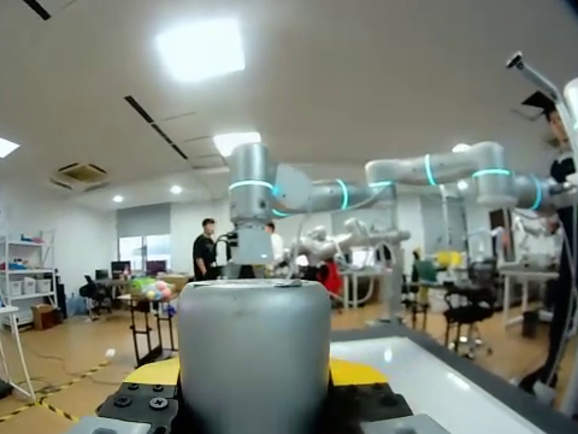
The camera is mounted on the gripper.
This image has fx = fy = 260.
In the depth comparison of the surface at (164, 352) and the surface at (325, 36), the closer one is the surface at (325, 36).
As far as I can tell, the surface at (301, 116) is 2.86 m from the camera.
Between the surface at (294, 54) and the surface at (325, 36), the distance is 0.32 m.
The picture puts the surface at (334, 118) at a depth of 2.91 m.
